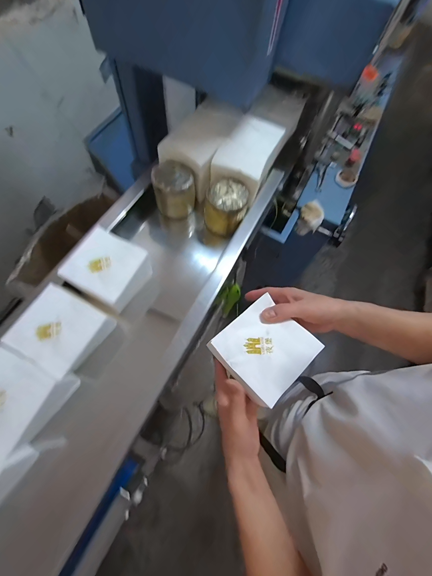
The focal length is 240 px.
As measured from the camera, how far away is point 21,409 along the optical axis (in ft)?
1.196

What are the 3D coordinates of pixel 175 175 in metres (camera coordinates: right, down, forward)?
(-0.089, -0.248, 0.538)

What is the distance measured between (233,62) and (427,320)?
56.7 cm

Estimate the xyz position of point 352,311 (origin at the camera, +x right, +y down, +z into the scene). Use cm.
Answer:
(20.5, 3.5, 36.7)

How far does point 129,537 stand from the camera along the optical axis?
99.4 centimetres

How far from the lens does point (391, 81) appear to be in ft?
4.031

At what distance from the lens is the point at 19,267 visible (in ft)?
2.229

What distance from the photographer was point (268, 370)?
0.332 meters

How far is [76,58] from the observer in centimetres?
94.5

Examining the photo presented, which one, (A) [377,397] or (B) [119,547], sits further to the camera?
(B) [119,547]

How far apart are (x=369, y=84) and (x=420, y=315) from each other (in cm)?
132.0

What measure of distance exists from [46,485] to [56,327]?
1.353 ft

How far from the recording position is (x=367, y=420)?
30.9 centimetres

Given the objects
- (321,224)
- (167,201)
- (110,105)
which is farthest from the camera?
(110,105)

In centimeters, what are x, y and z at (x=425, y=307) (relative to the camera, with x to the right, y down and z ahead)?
(142.4, 13.4, 165.8)

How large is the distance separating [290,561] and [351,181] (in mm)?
1024

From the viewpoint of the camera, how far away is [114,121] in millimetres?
1175

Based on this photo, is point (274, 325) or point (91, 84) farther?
point (91, 84)

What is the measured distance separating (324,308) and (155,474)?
1.210 meters

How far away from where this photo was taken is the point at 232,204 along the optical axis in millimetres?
523

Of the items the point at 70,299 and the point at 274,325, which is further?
the point at 70,299

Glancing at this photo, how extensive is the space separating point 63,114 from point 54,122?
51mm

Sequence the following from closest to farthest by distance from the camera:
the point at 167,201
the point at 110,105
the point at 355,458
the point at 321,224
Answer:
the point at 355,458 → the point at 167,201 → the point at 321,224 → the point at 110,105
